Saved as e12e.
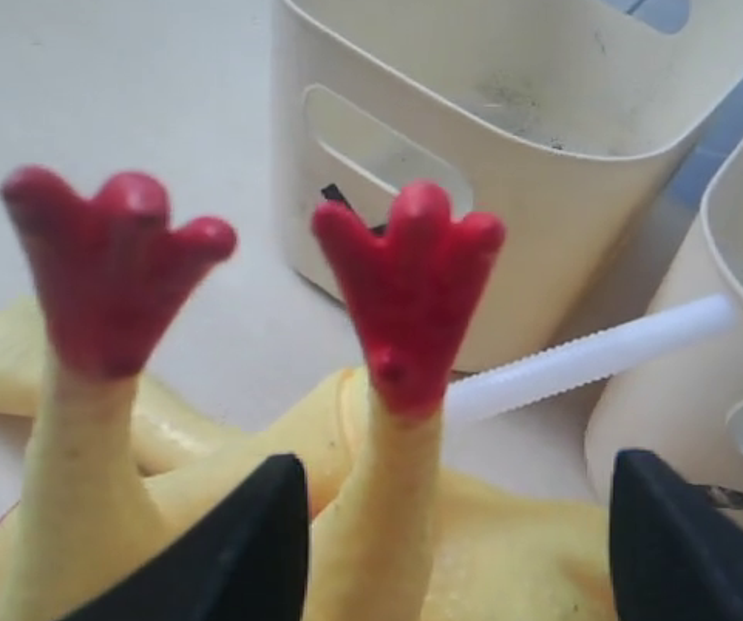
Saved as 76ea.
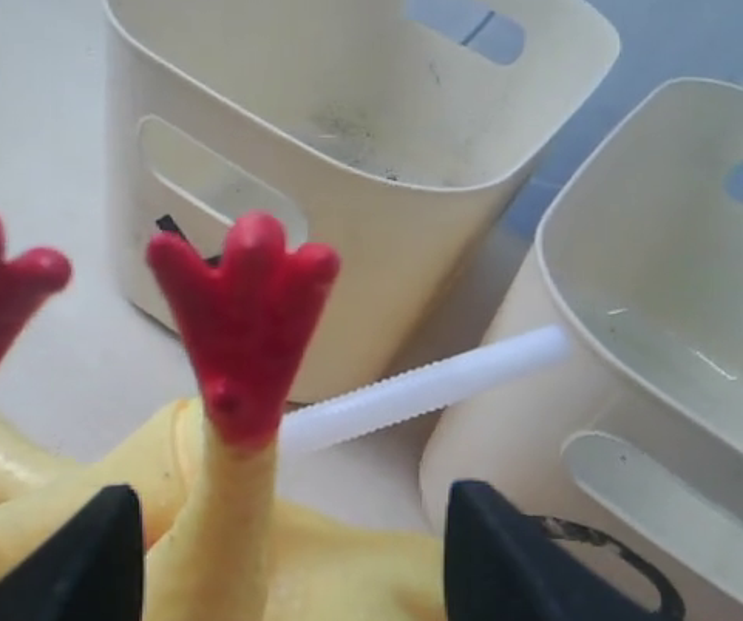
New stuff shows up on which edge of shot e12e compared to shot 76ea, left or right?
left
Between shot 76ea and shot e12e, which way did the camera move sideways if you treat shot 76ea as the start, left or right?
left
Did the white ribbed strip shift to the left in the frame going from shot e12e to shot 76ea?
yes
